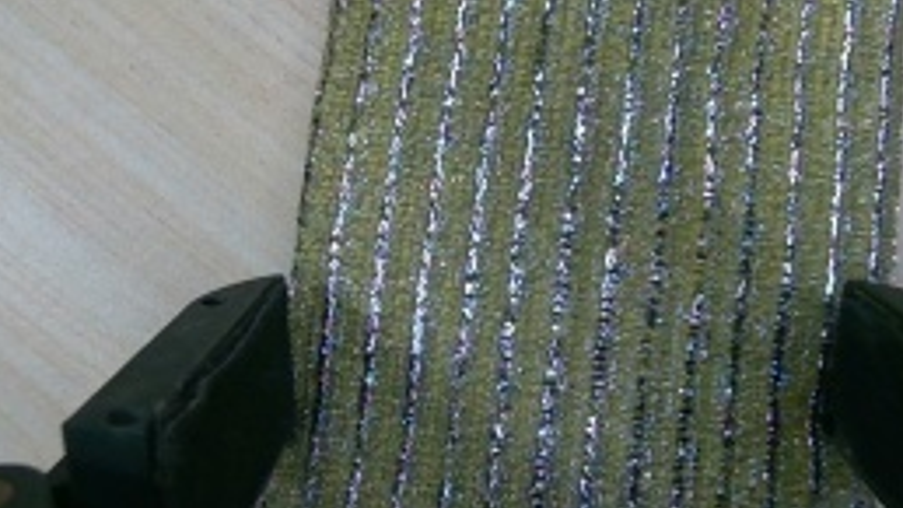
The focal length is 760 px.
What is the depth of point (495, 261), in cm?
10.8
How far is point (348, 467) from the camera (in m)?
0.098
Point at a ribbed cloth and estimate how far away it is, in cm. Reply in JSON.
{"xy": [600, 194], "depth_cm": 10.8}
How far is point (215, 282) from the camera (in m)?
0.120
